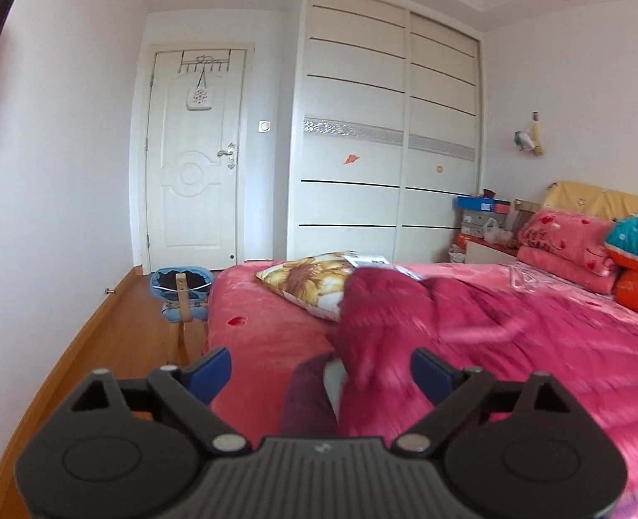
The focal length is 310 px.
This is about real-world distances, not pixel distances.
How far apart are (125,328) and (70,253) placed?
19.52 inches

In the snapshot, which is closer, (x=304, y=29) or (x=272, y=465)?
(x=272, y=465)

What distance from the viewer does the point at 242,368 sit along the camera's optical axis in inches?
18.83

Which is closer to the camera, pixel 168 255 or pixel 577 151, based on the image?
pixel 577 151

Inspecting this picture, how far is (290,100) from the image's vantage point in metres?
1.789

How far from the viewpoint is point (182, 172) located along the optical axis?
6.800 ft

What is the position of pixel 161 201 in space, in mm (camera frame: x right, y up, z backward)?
(-1163, 440, -2081)

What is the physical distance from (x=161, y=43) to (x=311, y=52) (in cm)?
122.6

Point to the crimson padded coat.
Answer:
[429,319]

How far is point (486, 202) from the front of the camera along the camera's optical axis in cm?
192.8

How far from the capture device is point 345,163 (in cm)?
190.9

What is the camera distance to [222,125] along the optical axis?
205.9cm

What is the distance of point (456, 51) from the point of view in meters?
1.883

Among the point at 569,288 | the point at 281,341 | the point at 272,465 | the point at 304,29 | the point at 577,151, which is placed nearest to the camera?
the point at 272,465

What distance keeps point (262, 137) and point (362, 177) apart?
0.802 m

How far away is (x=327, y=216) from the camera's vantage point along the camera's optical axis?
1.971 meters

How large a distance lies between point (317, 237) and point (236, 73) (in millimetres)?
1390

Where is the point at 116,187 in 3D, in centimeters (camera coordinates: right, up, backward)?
(-135.0, 49.7, -173.1)
